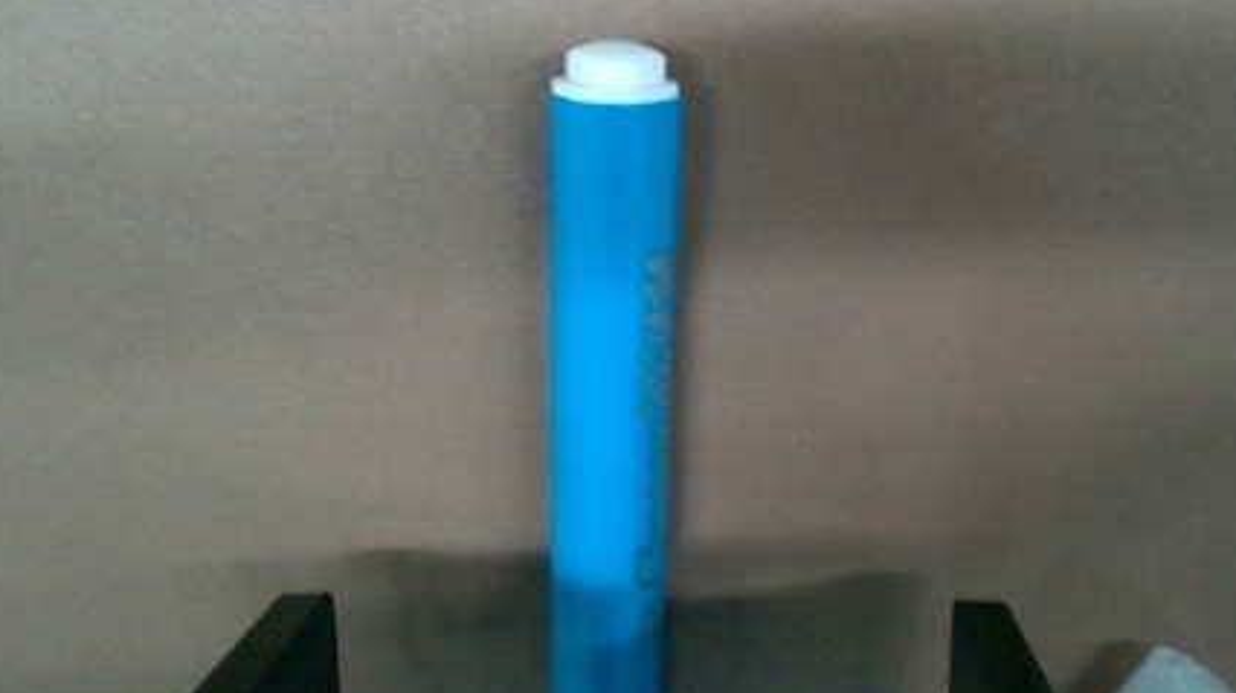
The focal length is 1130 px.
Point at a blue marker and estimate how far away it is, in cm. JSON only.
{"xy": [616, 111], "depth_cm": 13.3}
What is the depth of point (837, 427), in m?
0.153
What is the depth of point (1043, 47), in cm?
14.0
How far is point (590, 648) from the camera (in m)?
0.150
